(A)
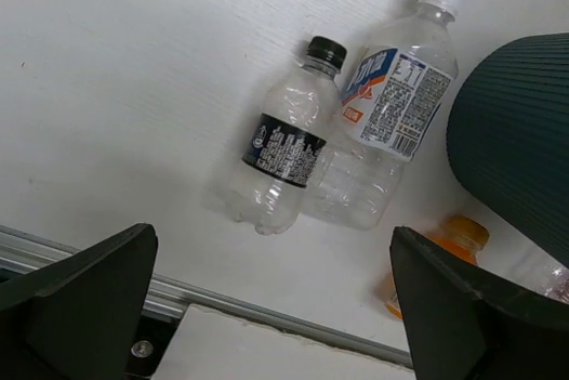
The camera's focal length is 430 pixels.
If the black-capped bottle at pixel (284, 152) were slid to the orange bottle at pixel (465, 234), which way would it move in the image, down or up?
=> down
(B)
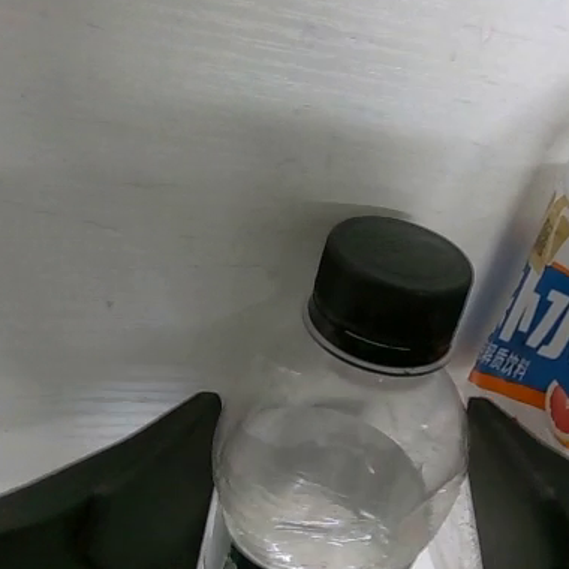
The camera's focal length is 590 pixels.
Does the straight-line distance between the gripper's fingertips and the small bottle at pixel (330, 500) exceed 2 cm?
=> yes
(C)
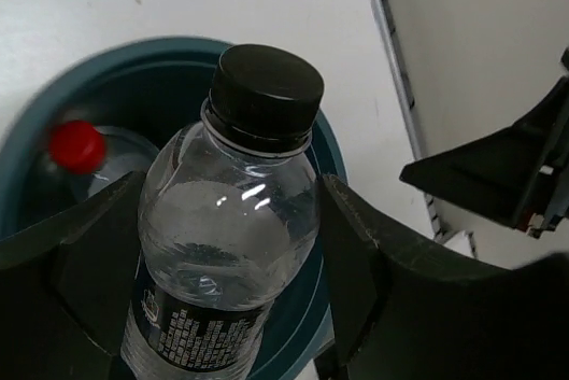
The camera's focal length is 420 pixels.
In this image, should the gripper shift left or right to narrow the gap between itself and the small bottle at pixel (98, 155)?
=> left
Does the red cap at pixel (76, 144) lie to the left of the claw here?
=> yes
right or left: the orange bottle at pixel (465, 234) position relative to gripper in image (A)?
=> right
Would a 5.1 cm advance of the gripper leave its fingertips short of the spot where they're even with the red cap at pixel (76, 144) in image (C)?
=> yes
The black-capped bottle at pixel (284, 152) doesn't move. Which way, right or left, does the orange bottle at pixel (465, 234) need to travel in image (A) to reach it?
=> left
